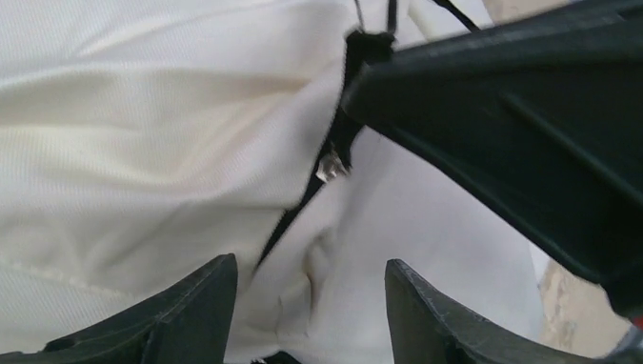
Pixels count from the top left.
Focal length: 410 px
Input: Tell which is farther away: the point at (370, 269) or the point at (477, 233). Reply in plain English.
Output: Of the two, the point at (370, 269) and the point at (477, 233), the farther is the point at (477, 233).
